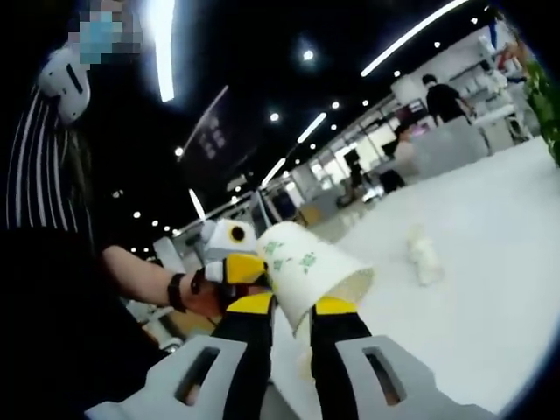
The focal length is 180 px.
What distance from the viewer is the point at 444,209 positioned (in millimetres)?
489

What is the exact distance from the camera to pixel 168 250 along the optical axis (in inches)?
201.32

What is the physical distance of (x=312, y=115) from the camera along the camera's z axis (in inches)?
165.14

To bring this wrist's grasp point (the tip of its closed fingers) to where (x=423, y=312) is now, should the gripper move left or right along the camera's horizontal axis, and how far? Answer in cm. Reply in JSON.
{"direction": "right", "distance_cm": 22.5}

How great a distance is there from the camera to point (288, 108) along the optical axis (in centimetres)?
351.0

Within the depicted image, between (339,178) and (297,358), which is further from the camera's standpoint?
(339,178)

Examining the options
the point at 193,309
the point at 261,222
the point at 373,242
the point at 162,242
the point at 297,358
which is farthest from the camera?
the point at 162,242

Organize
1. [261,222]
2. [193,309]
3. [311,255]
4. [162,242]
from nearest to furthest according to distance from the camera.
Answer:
[311,255] → [193,309] → [261,222] → [162,242]

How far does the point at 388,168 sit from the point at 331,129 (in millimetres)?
2326

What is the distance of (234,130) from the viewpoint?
0.70 meters

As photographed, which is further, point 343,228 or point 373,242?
point 343,228

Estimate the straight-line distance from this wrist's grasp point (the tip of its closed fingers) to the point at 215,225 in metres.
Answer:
0.19

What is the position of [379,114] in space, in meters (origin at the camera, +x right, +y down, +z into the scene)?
(2.677, -2.964, 4.522)

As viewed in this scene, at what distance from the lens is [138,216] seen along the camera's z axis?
3.75 m

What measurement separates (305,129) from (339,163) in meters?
1.59

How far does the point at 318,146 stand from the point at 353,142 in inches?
45.38

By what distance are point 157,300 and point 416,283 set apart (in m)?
0.55

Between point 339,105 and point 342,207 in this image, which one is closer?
point 339,105

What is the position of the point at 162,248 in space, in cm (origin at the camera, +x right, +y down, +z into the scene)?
(-420.2, 114.9, 500.8)

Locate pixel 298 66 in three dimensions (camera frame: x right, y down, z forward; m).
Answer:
(0.151, -2.454, 2.403)

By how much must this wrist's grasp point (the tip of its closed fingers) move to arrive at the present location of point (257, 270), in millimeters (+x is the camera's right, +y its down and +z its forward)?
(-37, -10, 13)

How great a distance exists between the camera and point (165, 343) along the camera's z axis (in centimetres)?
78.0

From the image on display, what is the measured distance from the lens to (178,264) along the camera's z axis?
16.881 feet

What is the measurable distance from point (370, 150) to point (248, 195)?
4185 millimetres

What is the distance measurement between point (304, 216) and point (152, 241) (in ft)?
17.22

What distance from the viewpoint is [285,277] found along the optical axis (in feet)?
0.39

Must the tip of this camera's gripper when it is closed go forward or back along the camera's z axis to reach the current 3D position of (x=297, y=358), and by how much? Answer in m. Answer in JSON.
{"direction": "forward", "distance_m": 0.171}
